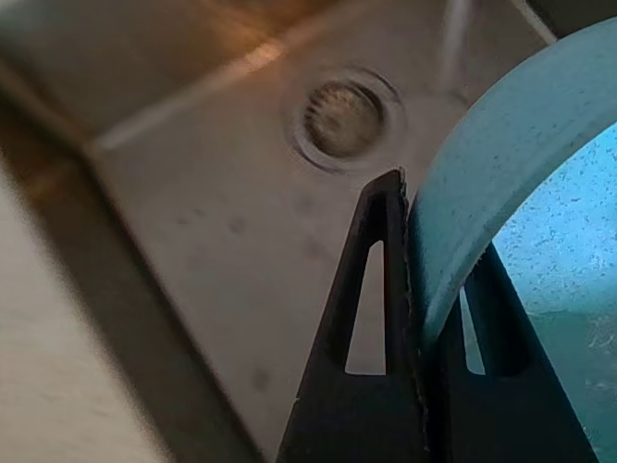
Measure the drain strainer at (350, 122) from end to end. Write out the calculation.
True size ≈ 9.5 cm
Endpoints: (306, 96), (386, 144)
Size in pixels = √((386 - 306)² + (144 - 96)²) = 93 px
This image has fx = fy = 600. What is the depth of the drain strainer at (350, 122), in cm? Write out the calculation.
Depth = focal length · true size / size in pixels = 600 · 9.5 / 93 = 61.3 cm
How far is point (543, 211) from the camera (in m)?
0.145
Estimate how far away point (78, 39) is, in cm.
45.2
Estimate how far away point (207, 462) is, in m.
0.384
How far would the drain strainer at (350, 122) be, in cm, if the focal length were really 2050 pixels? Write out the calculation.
Depth = focal length · true size / size in pixels = 2050 · 9.5 / 93 = 209.4 cm
